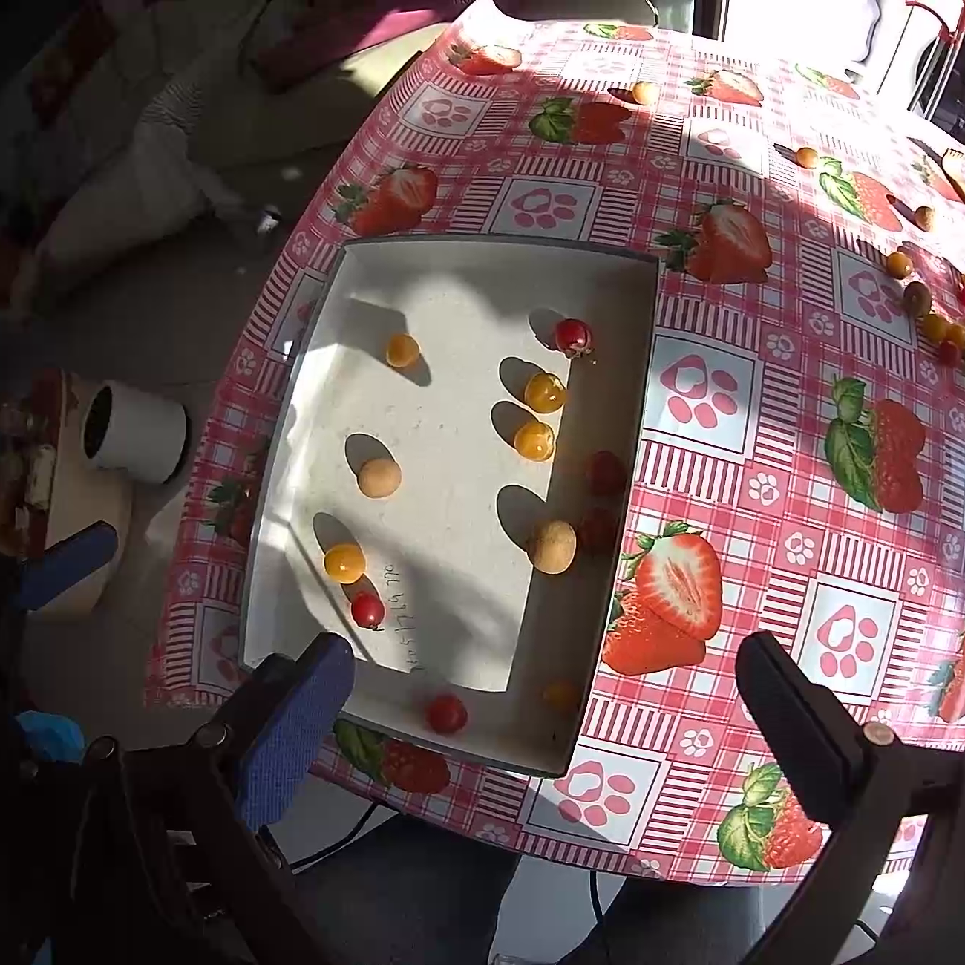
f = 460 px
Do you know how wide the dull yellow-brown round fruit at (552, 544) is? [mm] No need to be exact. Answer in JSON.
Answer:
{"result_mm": 23}
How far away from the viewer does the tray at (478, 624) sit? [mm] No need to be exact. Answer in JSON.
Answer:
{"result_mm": 247}
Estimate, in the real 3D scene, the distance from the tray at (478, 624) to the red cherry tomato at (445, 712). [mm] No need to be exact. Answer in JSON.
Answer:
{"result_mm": 53}
